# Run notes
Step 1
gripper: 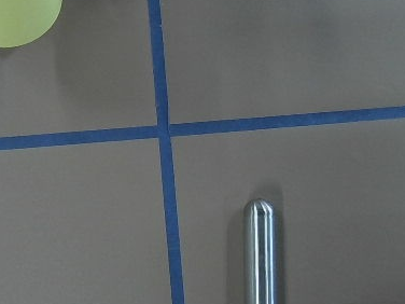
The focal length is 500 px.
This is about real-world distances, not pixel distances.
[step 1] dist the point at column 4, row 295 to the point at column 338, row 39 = 333 mm
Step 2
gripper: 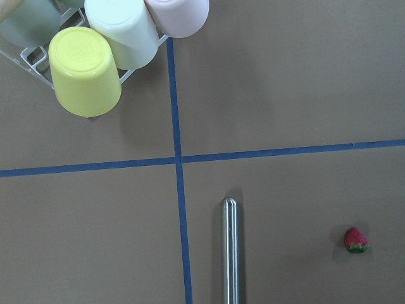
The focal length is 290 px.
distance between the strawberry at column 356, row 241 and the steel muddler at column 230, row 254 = 177 mm
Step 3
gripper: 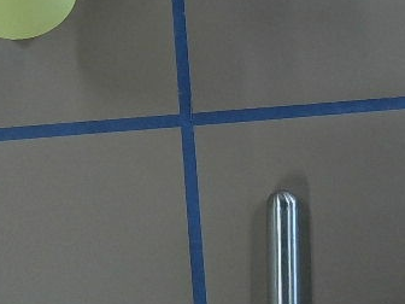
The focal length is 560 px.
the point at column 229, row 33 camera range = 434 mm
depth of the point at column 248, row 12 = 434 mm
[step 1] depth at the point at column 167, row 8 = 397 mm
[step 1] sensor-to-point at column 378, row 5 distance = 418 mm
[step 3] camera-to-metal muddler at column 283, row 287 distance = 422 mm
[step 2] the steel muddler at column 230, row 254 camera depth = 412 mm
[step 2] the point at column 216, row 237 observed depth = 426 mm
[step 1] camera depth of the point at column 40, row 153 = 382 mm
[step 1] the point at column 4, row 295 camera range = 377 mm
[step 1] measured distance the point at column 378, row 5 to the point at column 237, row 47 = 122 mm
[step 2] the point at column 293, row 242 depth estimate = 431 mm
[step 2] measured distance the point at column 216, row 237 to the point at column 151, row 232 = 95 mm
